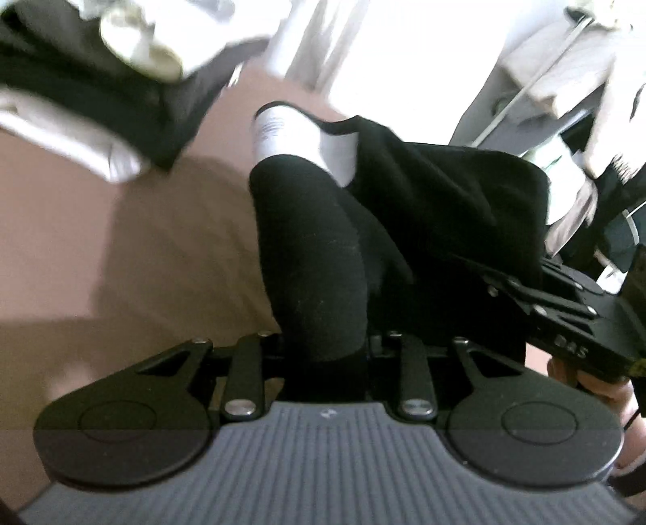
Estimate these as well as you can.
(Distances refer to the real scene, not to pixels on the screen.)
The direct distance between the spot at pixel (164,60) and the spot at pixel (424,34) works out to 78cm.
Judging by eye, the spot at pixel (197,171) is 28cm from the camera.
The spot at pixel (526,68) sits 80cm from the camera.
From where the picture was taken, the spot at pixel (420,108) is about 78cm away.
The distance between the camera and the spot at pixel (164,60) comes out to 15cm.
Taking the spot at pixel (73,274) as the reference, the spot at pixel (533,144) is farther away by 67cm.
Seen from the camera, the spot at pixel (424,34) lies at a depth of 65cm.
